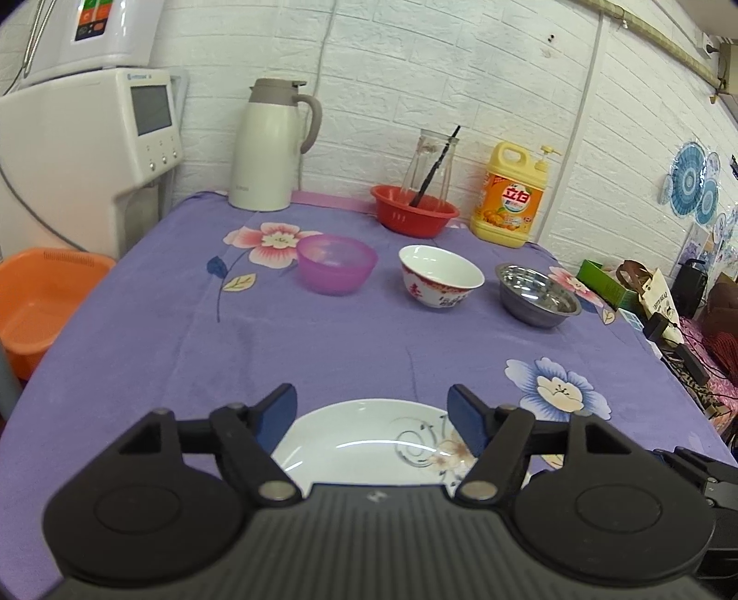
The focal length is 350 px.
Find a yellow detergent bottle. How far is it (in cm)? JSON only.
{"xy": [503, 215], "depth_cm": 72.4}
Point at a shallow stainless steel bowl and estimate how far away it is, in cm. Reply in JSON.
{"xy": [531, 286], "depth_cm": 50.5}
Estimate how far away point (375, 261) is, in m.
0.417
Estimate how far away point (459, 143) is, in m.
0.730
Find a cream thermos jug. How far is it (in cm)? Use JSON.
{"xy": [267, 151], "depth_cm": 55.0}
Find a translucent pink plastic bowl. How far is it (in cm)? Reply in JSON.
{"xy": [329, 267], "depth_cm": 37.3}
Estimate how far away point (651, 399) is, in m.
0.361
